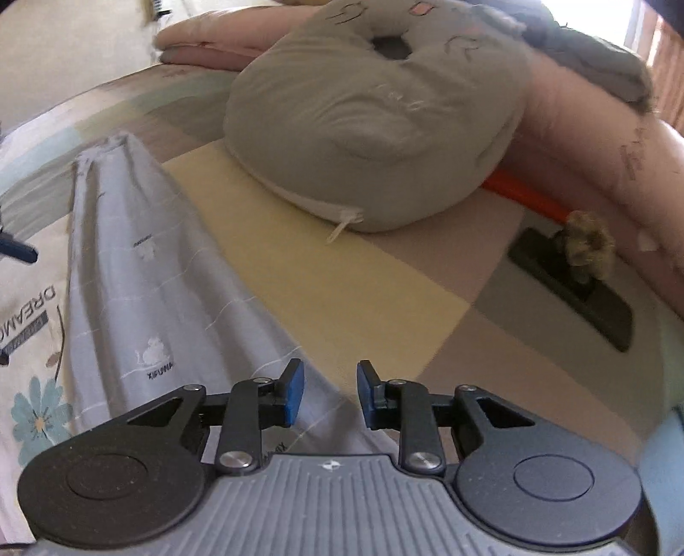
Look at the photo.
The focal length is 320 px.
Looking at this photo, what's the depth of pixel (110, 89)?
I'd estimate 59.0 cm.
what is distance between pixel (470, 217) and pixel (286, 386)
26.8 cm
Straight-line distance, pixel (299, 75) to pixel (133, 374)?
Approximately 30.0 cm.
distance camera pixel (299, 75)
Approximately 26.4 cm.
Looking at this photo, what's the depth of pixel (110, 444)?
The depth is 5.3 cm.
